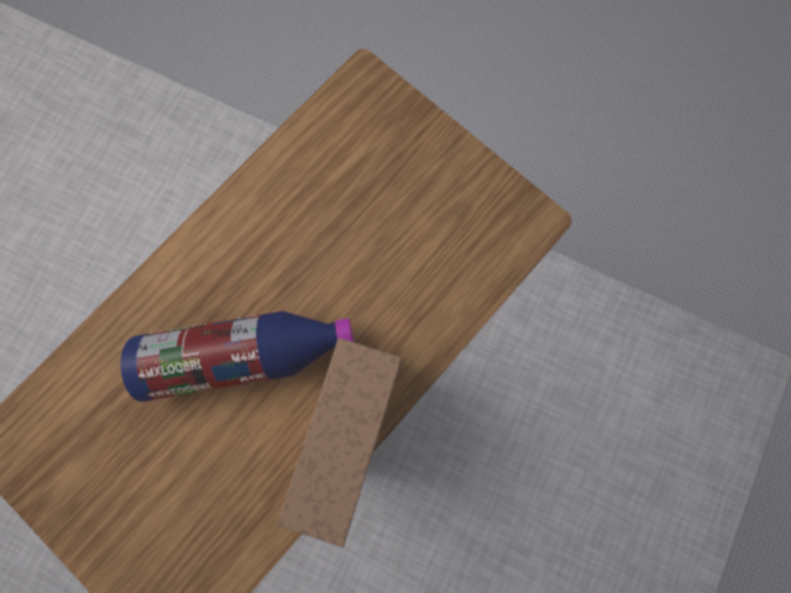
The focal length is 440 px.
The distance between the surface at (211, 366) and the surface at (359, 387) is 19.4 centimetres.
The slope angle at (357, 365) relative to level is 0°.
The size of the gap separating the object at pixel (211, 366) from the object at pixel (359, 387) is 0.5 centimetres.
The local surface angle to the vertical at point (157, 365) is 86°.
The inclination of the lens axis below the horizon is 81°.
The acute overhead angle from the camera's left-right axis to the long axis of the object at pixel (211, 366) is 10°.
